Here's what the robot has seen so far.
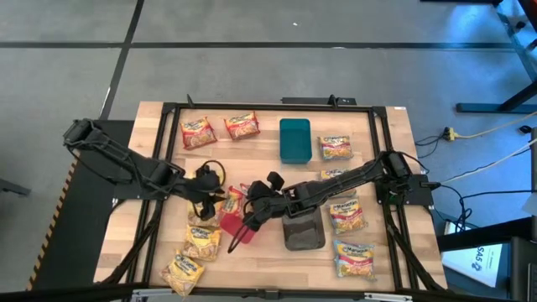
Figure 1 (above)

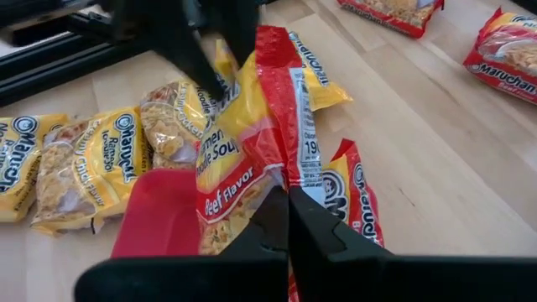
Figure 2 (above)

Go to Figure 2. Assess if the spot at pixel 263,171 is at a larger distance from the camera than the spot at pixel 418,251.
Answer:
no
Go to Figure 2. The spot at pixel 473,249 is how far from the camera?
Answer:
23.3 centimeters
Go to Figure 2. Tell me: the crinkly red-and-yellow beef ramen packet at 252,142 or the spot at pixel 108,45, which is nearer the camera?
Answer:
the crinkly red-and-yellow beef ramen packet at 252,142
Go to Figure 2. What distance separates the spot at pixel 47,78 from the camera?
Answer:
35.8 centimeters
